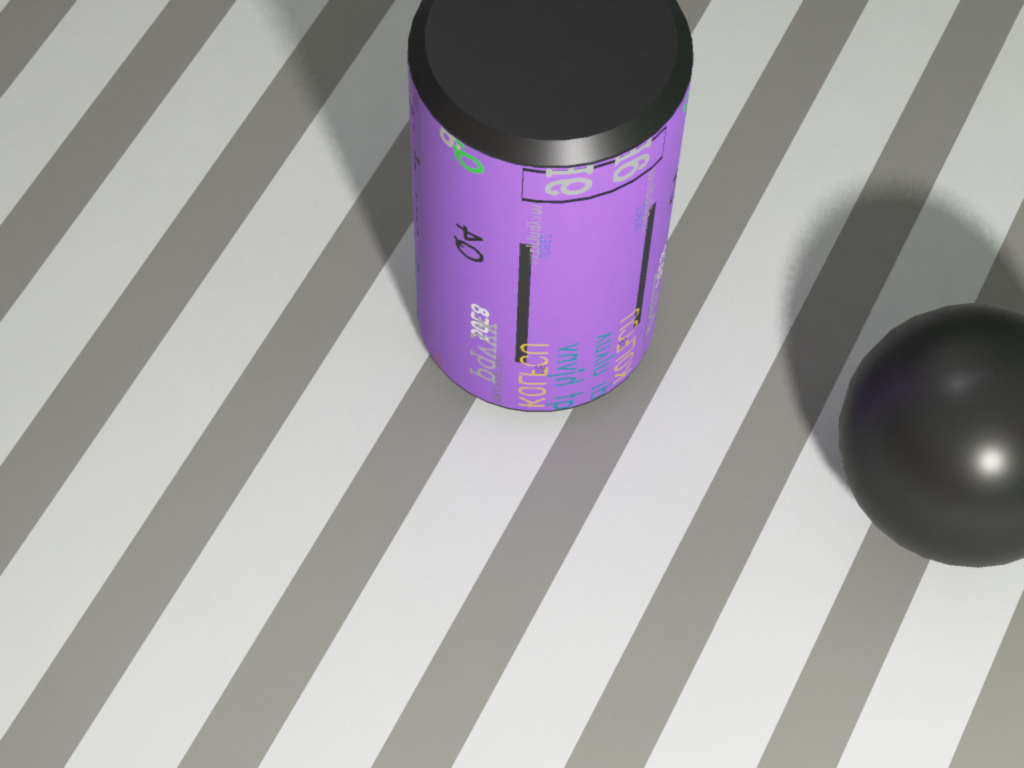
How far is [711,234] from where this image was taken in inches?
24.17

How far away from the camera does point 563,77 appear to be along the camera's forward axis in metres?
0.488

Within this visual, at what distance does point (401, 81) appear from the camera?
25.15 inches

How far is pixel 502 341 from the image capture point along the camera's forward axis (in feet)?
1.805

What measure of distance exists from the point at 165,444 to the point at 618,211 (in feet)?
0.491

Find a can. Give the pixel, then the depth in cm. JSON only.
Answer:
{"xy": [543, 189], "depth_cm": 48.9}

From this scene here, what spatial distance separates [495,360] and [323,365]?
56mm

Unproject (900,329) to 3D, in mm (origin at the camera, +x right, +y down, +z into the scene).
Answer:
(97, -14, 539)

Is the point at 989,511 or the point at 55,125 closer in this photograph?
the point at 989,511

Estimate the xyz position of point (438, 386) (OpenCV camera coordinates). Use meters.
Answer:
(-0.020, 0.001, 0.588)

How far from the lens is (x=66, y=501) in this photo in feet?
1.865

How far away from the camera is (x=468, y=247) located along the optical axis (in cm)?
52.0

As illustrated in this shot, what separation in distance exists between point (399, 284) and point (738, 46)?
131 millimetres

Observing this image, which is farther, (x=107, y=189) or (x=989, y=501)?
(x=107, y=189)

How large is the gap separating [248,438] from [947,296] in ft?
0.652

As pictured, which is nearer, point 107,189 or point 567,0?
point 567,0

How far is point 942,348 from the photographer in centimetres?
52.3

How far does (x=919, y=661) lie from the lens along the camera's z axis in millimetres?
551
